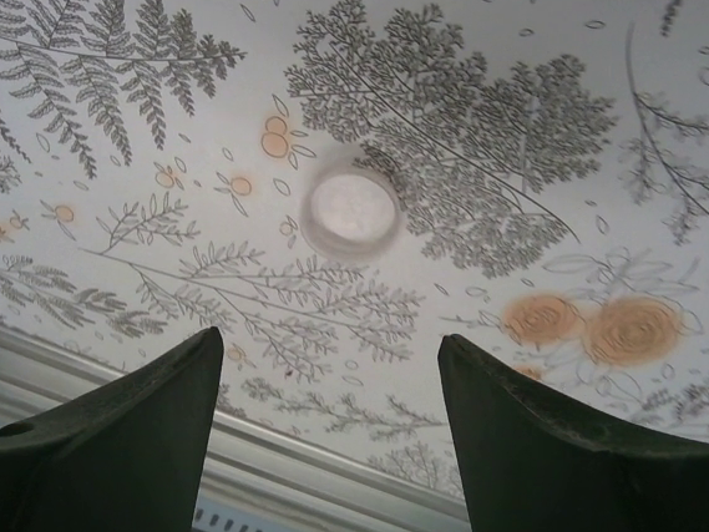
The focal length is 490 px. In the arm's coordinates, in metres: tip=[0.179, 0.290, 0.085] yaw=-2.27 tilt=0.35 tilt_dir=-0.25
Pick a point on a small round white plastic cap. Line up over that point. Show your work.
Small round white plastic cap: at (352, 209)
Going straight down, the gripper lands at: (359, 233)
Offset right in the image ~ -0.003 m
Offset up in the image ~ 0.010 m
Image right, in the arm's axes = (cos(yaw), sin(yaw)) = (cos(-2.27), sin(-2.27)) = (-0.644, -0.765)
Image up, in the arm's axes = (-sin(yaw), cos(yaw)) = (0.765, -0.644)
Move = offset right * image right + offset up * image up = -0.003 * (-0.644, -0.765) + 0.010 * (0.765, -0.644) = (0.010, -0.004) m
Goal = tip + move = (0.179, 0.290) + (0.010, -0.004) = (0.189, 0.286) m
Length of the move = sqrt(0.010**2 + (-0.004)**2) = 0.011 m
Lined up before the move (within 0.02 m)? 0.011 < 0.02, so yes
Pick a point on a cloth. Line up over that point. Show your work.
Cloth: at (84, 143)
Going straight down, the gripper lands at: (359, 233)
Offset right in the image ~ -0.118 m
Offset up in the image ~ 0.034 m
Image right, in the arm's axes = (cos(yaw), sin(yaw)) = (cos(-2.27), sin(-2.27)) = (-0.644, -0.765)
Image up, in the arm's axes = (-sin(yaw), cos(yaw)) = (0.765, -0.644)
Move = offset right * image right + offset up * image up = -0.118 * (-0.644, -0.765) + 0.034 * (0.765, -0.644) = (0.102, 0.068) m
Goal = tip + move = (0.179, 0.290) + (0.102, 0.068) = (0.281, 0.358) m
Length of the move = sqrt(0.102**2 + 0.068**2) = 0.123 m
Lined up before the move (within 0.02 m)? 0.123 >= 0.02, so no
